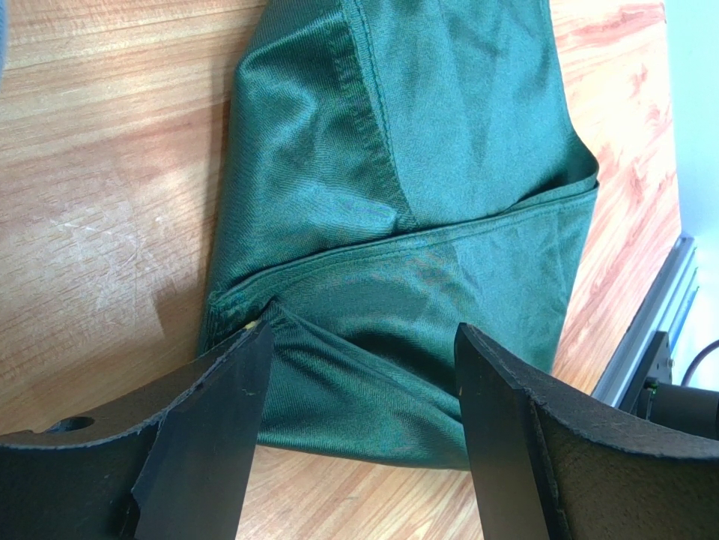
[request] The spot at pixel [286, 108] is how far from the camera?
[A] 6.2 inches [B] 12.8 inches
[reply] A
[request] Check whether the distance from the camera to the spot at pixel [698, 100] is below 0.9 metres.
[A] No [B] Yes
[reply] B
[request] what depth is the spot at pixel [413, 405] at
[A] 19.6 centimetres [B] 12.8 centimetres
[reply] A
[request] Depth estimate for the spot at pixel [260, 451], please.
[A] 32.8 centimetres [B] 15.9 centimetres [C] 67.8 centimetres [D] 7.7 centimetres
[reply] B
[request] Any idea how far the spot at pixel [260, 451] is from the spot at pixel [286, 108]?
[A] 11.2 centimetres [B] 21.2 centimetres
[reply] A
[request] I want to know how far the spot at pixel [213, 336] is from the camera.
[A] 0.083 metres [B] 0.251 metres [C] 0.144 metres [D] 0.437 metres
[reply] C
